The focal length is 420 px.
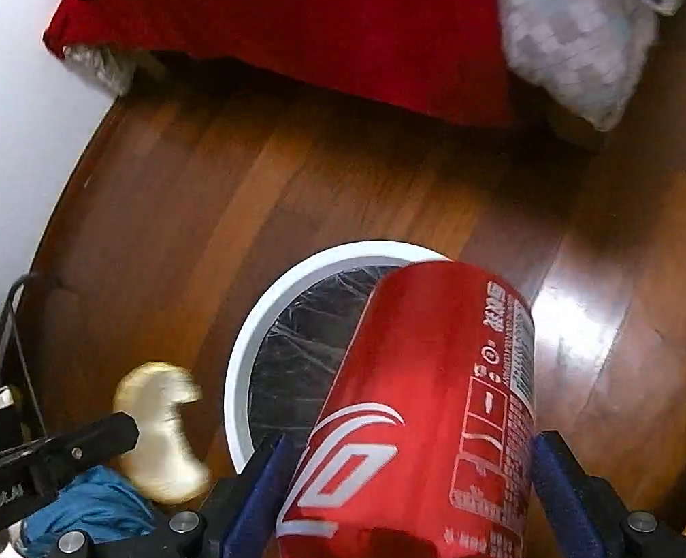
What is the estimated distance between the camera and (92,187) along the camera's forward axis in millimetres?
1197

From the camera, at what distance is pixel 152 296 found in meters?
0.847

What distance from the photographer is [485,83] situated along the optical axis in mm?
414

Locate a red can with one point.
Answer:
[416, 452]

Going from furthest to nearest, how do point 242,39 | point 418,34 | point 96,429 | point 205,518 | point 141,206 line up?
point 141,206, point 242,39, point 418,34, point 96,429, point 205,518

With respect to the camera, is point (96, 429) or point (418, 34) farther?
point (418, 34)

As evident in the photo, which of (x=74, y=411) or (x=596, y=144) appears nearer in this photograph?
(x=596, y=144)

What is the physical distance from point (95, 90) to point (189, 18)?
31.64 inches

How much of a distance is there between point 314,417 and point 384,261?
182 mm

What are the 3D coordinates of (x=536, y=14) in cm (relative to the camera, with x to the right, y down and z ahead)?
(15.2, -23.5, 28.2)

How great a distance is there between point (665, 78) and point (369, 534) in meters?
0.768

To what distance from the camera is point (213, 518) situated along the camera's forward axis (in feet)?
0.248

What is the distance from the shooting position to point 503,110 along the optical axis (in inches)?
17.44

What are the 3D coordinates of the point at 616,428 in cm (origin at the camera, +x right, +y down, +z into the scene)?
(31.9, 17.2, 39.6)

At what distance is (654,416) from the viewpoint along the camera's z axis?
377 mm

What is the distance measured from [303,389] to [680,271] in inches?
18.97

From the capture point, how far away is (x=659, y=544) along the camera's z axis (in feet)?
0.162

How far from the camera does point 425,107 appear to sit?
0.531m
